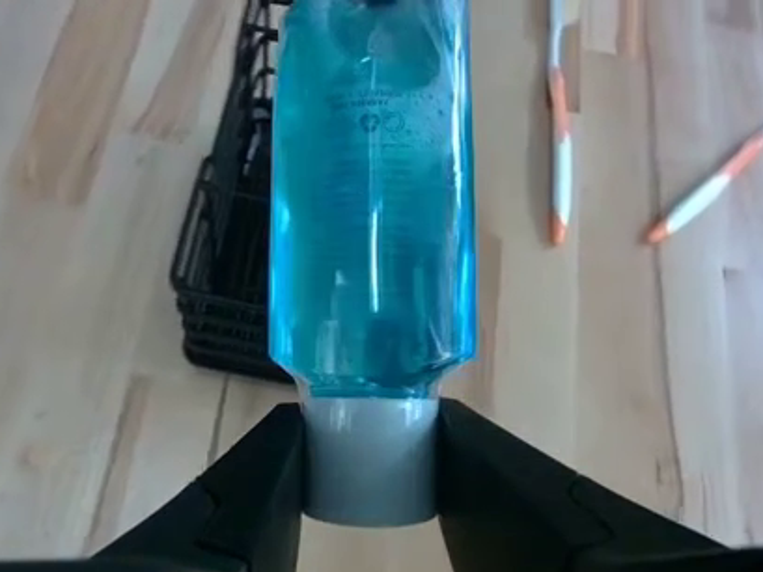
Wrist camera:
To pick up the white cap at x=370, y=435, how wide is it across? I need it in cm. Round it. 2 centimeters
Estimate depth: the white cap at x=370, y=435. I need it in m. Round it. 0.09 meters
